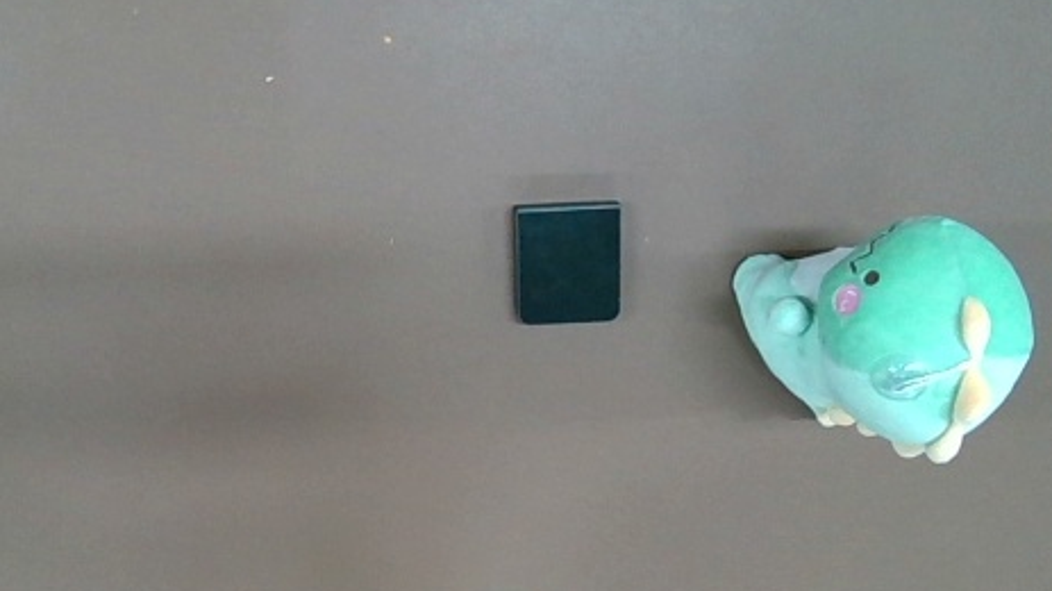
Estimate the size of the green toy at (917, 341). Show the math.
Physical span: about 15.8 cm
Edges: (776, 376), (1030, 315)
Apparent span = sqrt((1030 - 776)^2 + (376 - 315)^2) = 261 px
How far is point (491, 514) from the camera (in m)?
0.672
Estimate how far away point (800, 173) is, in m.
0.602
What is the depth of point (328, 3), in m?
0.580
